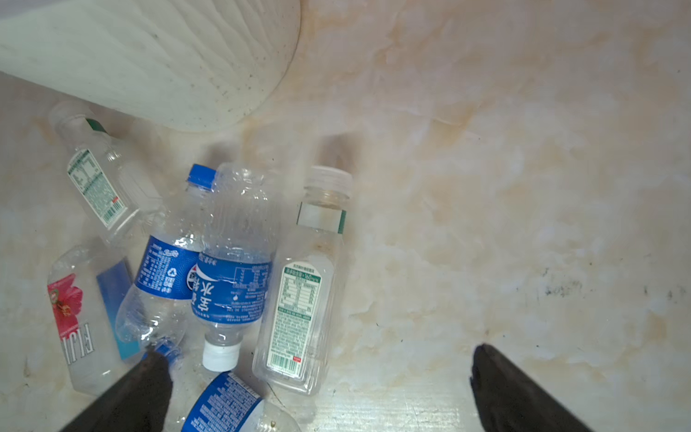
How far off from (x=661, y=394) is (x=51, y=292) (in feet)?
1.681

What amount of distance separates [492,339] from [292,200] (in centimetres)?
20.6

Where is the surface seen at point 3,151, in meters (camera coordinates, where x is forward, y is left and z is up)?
(0.357, 0.439, 0.076)

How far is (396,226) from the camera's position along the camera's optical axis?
28.9cm

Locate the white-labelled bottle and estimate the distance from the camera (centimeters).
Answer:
(302, 289), 24.0 centimeters

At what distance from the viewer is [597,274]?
0.267m

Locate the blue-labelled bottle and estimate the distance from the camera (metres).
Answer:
[232, 279], 0.248 metres

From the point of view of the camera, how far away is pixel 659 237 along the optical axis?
0.861 ft

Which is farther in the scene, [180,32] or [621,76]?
[621,76]

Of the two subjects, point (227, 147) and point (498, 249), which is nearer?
point (498, 249)

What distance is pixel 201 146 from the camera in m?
0.318

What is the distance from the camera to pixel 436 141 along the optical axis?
0.937 ft

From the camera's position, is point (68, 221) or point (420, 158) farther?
point (68, 221)

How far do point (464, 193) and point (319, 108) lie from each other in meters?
0.155

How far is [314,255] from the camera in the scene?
25.5cm

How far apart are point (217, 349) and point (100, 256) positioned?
0.189 meters

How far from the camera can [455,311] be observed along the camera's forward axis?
28.1 cm

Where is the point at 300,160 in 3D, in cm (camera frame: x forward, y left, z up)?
(30.3, 4.6, 5.2)

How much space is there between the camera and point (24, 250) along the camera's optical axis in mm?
348
